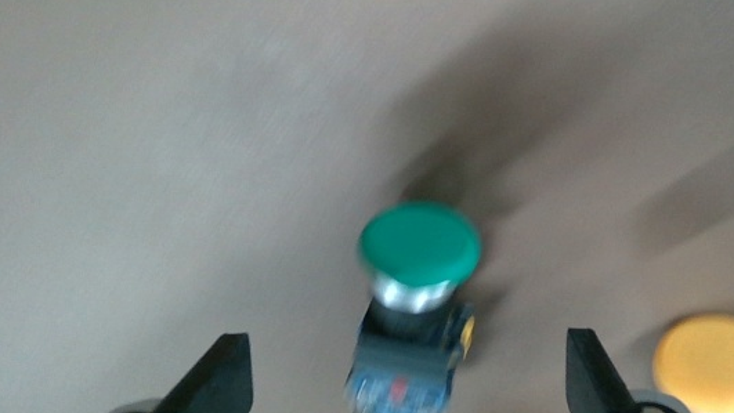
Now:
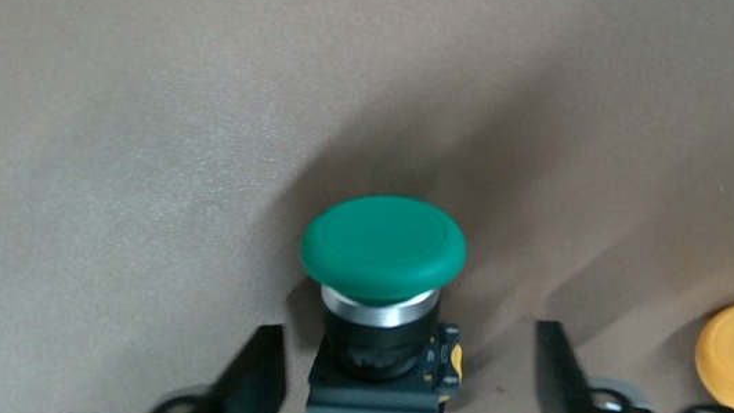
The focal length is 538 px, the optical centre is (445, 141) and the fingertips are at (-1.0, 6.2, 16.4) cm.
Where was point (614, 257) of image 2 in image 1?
[599, 269]
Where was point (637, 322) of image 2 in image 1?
[614, 321]
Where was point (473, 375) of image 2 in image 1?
[481, 343]
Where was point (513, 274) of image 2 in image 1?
[518, 271]
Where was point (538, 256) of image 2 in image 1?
[538, 260]
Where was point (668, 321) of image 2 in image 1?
[639, 323]
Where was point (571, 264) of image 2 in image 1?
[564, 270]
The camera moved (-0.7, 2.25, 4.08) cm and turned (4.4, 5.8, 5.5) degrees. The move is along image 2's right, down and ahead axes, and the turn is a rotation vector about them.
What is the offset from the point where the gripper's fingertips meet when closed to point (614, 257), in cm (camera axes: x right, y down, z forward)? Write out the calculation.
Same point in image 1: (599, 269)
Lens distortion: small
Without the rotation = (599, 269) rotated by (-4.4, -5.8, -5.5) degrees = (557, 297)
Disparity in x = 557 - 614 = -57 px
Pixels from centre = 557 - 445 = 112 px
Depth = (focal length * move right - pixels from centre * move ahead) / disparity = (538 * (-0.7) - 112 * 4.08) / (-57) = (-376.6 - 456.96) / (-57) = -833.56 / (-57) = 14.6 cm
Right of the camera = (x - centre x) * depth / focal length = (614 - 445) * 14.6 / 538 = 4.6 cm
Down from the camera = (y - centre y) * depth / focal length = (257 - 141) * 14.6 / 538 = 3.1 cm
From the fingertips = (right, down, depth) - fingertips = (4.6, 3.1, 14.6) - (-1.0, 6.2, 16.4) = (5.6, -3.1, -1.8) cm
Is that point where the fingertips would close? no
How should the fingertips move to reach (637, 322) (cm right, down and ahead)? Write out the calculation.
Same point in image 1: (614, 321)
Lens distortion: small
Without the rotation = (614, 321) rotated by (-4.4, -5.8, -5.5) degrees = (578, 348)
Disparity in x = 578 - 637 = -59 px
Pixels from centre = 578 - 445 = 133 px
Depth = (focal length * move right - pixels from centre * move ahead) / disparity = (538 * (-0.7) - 133 * 4.08) / (-59) = (-376.6 - 542.64) / (-59) = -919.24 / (-59) = 15.6 cm
Right of the camera = (x - centre x) * depth / focal length = (637 - 445) * 15.6 / 538 = 5.6 cm
Down from the camera = (y - centre y) * depth / focal length = (322 - 141) * 15.6 / 538 = 5.2 cm
From the fingertips = (right, down, depth) - fingertips = (5.6, 5.2, 15.6) - (-1.0, 6.2, 16.4) = (6.6, -1.0, -0.8) cm
Is that point where the fingertips would close? no
